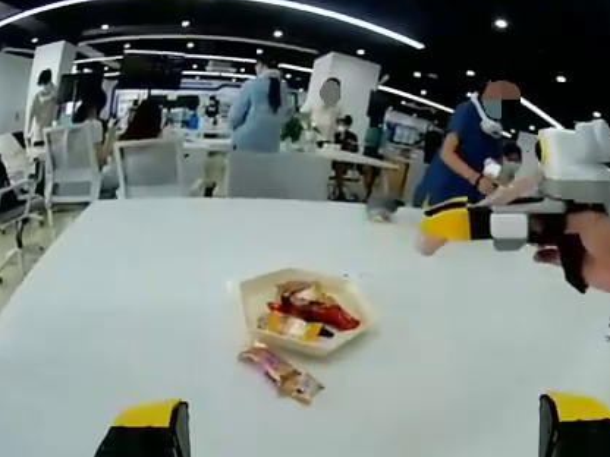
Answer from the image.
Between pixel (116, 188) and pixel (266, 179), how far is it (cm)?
119.9
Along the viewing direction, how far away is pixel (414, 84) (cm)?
552.3
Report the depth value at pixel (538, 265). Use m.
0.847
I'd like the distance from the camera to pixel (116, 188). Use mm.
1744
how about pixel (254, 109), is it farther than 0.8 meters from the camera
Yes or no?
yes
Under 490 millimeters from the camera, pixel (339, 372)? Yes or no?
yes
